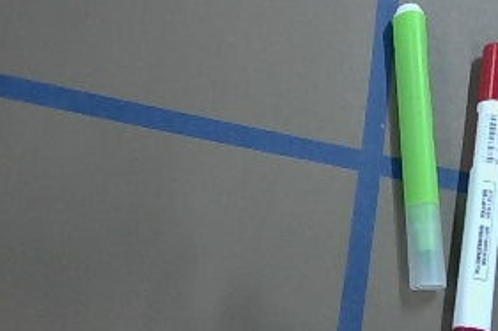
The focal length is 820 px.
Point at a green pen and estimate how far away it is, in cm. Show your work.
Pixel: (410, 27)
Edges: (406, 4), (428, 290)
Apparent size = sqrt((428 - 406)**2 + (290 - 4)**2) = 287 px
Real size ~ 13.3 cm
Depth = focal length * real size / apparent size = 820 * 13.3 / 287 = 38.0 cm
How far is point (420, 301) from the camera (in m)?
0.347
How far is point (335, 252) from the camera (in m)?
0.345
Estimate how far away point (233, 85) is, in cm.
36.1
